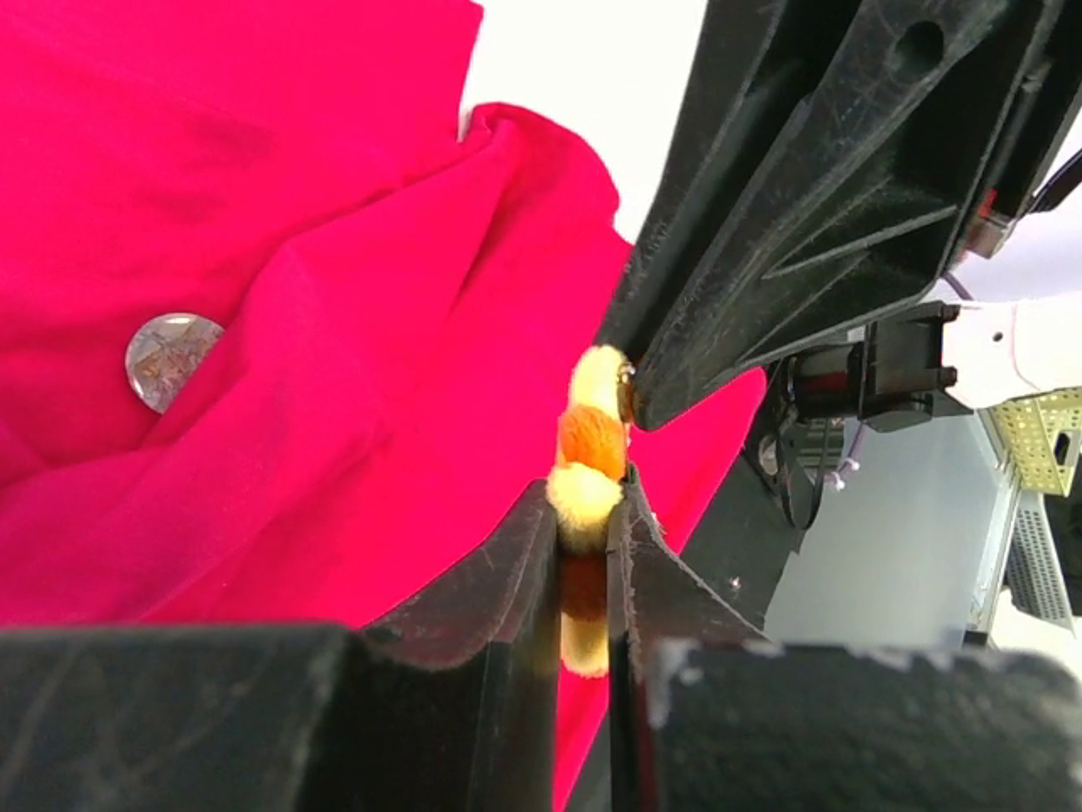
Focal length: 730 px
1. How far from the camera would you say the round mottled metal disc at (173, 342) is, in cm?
About 29.3 centimetres.
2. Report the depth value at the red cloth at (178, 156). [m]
It's about 0.299 metres away.
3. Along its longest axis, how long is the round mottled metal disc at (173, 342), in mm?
Roughly 37 millimetres at its longest.
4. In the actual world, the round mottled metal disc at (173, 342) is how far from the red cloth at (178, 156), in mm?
Estimated: 78 millimetres.
